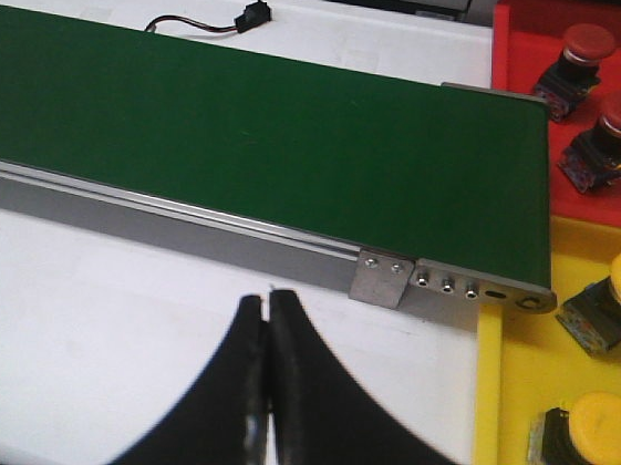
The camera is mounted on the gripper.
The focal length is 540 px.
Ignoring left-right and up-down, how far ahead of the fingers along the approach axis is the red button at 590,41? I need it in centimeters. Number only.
33.7
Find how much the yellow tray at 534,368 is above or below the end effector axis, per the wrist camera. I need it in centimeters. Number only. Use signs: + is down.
16.4
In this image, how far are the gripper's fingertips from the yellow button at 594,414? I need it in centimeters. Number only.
23.4
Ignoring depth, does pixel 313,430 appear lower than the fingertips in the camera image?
yes
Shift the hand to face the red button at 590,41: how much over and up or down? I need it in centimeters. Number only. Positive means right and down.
[24.4, -2.7]
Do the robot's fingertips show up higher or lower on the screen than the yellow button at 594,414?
higher
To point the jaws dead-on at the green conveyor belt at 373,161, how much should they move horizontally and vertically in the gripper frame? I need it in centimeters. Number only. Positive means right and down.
[7.0, 4.3]
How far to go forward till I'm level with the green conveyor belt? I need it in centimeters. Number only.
25.5
